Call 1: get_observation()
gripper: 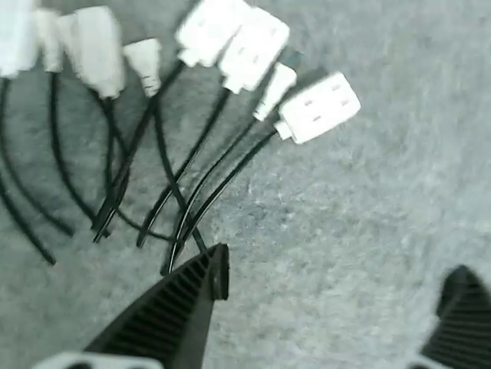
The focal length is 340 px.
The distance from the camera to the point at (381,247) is 24 cm.
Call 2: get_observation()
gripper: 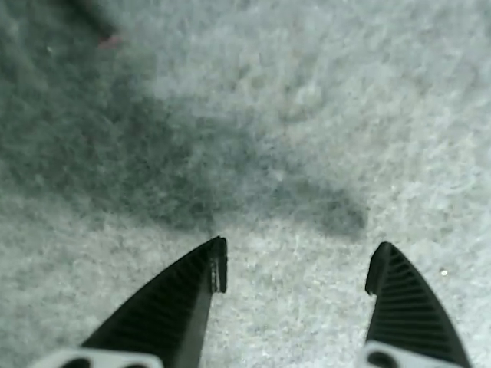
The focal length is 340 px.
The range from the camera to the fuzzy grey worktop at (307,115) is 11 cm.
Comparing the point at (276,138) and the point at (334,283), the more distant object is the point at (334,283).
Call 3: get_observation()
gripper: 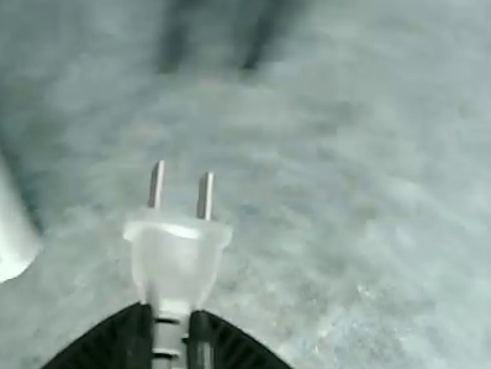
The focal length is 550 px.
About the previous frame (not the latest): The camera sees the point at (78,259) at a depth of 13 cm.
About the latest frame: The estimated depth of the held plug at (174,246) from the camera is 13 cm.
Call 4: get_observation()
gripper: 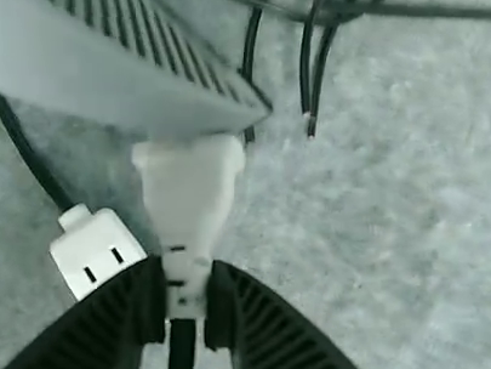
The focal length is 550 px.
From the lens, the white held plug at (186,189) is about 13 cm away.
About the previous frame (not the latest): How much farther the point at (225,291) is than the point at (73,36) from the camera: 3 cm.
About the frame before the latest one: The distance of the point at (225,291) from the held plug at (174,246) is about 7 cm.
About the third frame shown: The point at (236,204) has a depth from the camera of 19 cm.
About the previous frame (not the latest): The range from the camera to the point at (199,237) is 13 cm.
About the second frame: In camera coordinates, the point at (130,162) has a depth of 12 cm.
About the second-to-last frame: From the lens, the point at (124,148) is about 18 cm away.
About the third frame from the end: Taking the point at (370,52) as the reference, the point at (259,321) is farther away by 4 cm.
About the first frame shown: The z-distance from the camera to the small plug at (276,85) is 24 cm.
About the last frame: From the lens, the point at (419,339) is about 24 cm away.
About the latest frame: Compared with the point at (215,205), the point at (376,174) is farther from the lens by 12 cm.
